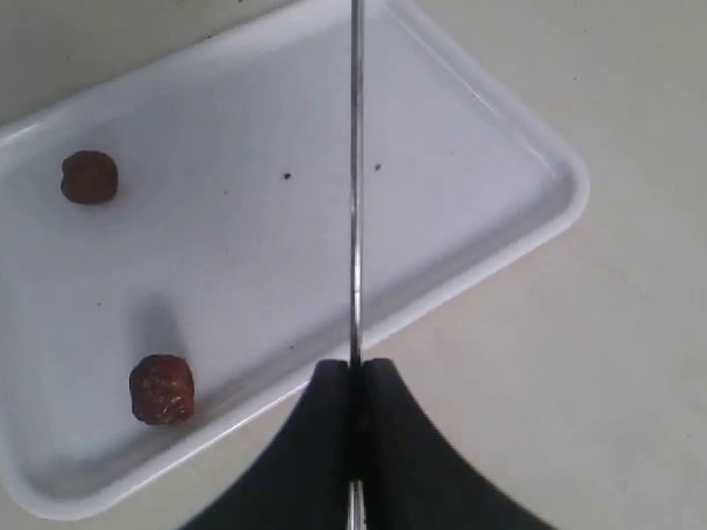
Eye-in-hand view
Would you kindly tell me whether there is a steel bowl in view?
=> No, there isn't.
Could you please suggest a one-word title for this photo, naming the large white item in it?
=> Tray
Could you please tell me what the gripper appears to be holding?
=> A thin, shiny metal rod
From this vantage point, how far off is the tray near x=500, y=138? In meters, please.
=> 0.273m
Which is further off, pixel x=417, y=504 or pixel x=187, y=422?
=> pixel x=187, y=422
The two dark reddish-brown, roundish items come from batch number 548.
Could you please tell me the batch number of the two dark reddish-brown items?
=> 548
